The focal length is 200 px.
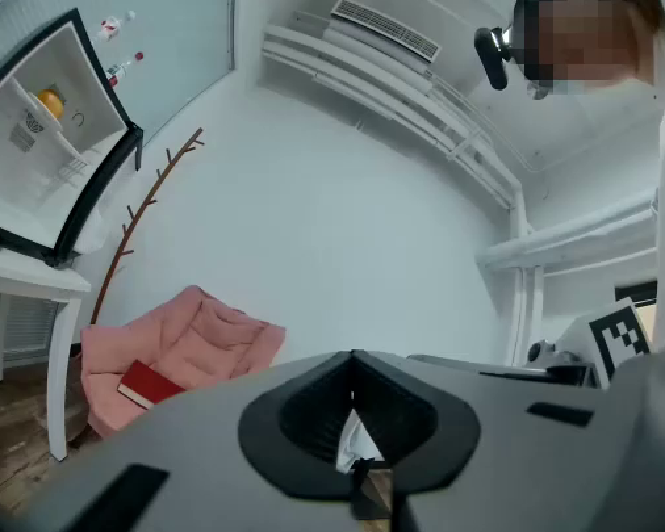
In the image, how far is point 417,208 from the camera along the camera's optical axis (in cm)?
155.6

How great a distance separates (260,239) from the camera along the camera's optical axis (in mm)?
1201

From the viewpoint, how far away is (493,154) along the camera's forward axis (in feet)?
4.190

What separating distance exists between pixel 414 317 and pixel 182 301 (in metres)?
1.460

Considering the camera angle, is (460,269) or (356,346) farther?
(460,269)

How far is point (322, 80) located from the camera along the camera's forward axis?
50.41 inches

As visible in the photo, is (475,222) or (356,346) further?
(475,222)

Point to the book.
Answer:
[147, 382]

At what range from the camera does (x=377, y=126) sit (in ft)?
5.394

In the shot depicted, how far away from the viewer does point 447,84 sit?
3.838 feet

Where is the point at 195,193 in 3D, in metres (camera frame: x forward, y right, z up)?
(1.139, -0.931, 0.468)

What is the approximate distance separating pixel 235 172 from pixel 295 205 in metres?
0.494

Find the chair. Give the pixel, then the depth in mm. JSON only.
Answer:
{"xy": [192, 343], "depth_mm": 857}

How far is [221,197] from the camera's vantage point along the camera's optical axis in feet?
3.874

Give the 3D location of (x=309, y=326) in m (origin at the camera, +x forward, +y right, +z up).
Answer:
(1.175, -0.139, -0.365)

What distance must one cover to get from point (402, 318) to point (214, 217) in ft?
4.696

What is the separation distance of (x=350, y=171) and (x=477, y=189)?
63.54 inches

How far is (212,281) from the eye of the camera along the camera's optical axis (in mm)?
1087
